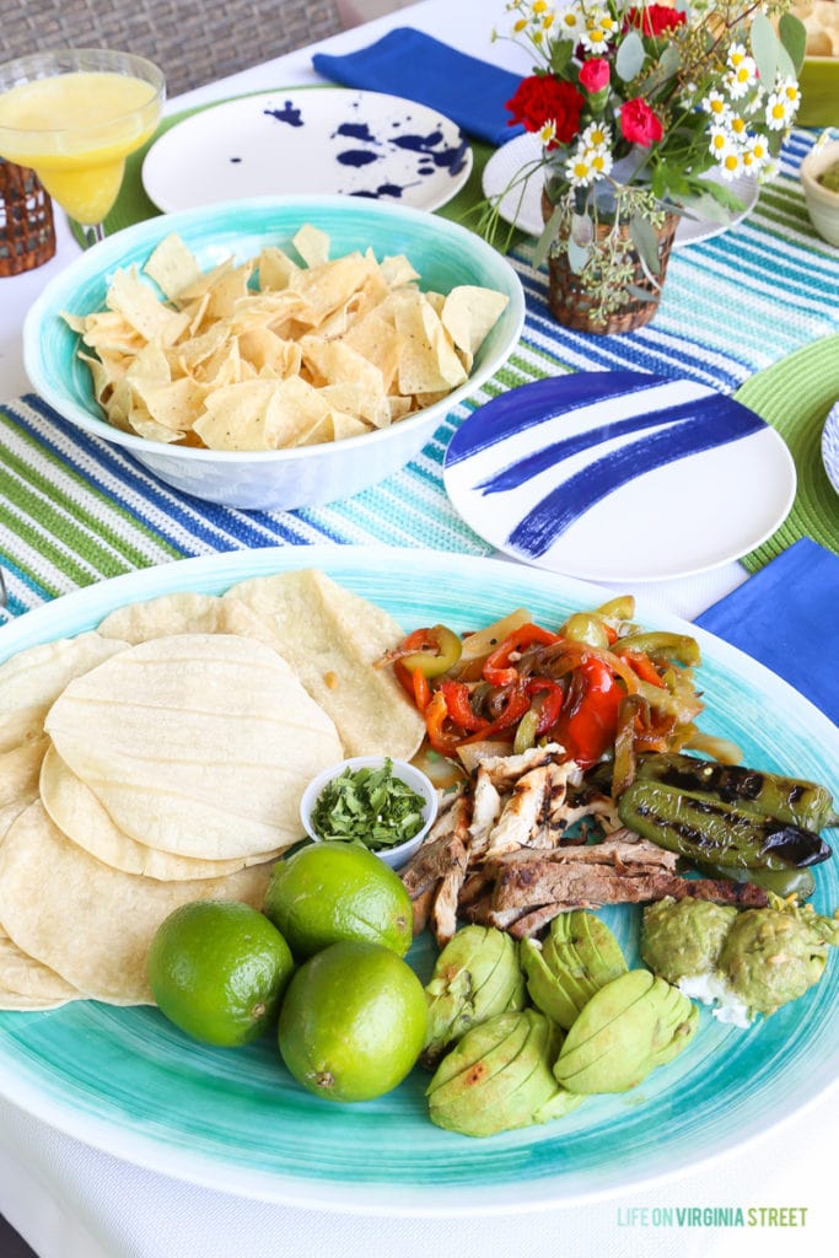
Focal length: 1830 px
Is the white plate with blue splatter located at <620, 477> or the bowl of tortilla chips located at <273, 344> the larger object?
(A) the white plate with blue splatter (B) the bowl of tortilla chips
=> (B)
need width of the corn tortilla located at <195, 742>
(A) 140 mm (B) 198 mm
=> (A)
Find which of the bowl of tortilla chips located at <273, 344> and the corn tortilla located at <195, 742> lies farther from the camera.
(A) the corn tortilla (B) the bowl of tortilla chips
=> (B)
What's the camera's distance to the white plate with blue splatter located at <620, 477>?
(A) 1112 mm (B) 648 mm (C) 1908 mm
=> (A)
